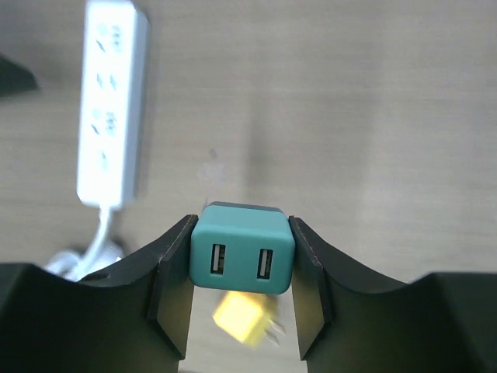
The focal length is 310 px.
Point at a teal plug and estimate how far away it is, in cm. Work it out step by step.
Pixel: (242, 249)
Endpoints: (191, 242), (294, 253)
Apparent size = √((294 - 191)² + (253 - 242)²) = 104 px
Actual size ≈ 3.9 cm
Depth = focal length × actual size / apparent size = 310 × 3.9 / 104 = 11.6 cm
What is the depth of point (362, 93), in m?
0.25
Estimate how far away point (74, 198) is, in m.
0.31
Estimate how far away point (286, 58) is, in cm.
25.5
